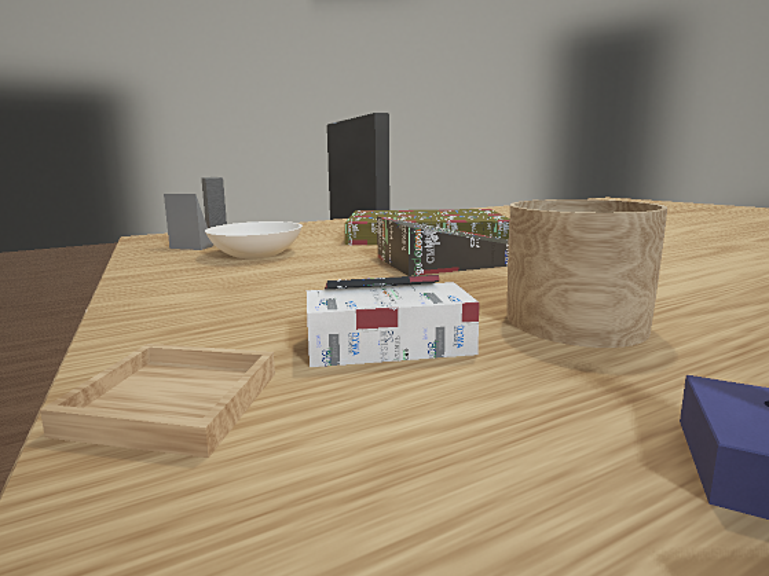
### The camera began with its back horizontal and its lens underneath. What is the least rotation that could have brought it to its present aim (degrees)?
~74°

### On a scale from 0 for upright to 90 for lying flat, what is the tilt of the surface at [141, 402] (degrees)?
~90°

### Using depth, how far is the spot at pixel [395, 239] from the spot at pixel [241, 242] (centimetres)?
~16.1 centimeters

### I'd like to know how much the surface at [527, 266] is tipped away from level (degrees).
~89°

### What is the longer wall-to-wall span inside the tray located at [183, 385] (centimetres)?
~6.2 centimeters

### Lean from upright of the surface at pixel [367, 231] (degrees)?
~1°

